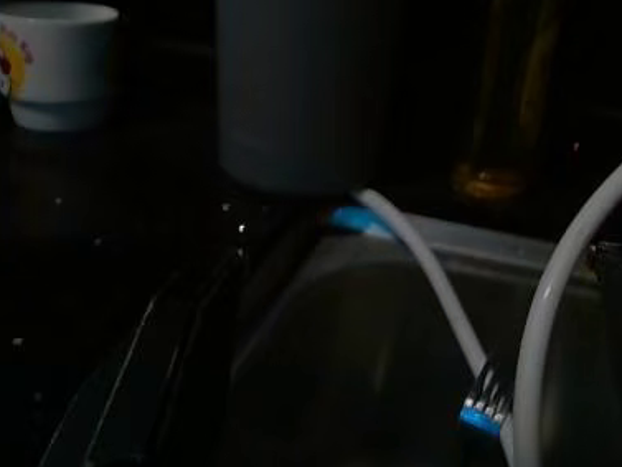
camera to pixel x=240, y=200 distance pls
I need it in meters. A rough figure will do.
0.42 m

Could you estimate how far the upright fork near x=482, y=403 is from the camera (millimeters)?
386 mm

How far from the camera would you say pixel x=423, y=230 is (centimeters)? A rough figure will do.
44 cm

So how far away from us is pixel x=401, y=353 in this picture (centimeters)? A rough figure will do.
43 cm

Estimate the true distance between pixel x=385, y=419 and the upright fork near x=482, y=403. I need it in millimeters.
78 mm

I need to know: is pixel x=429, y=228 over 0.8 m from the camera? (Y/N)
N

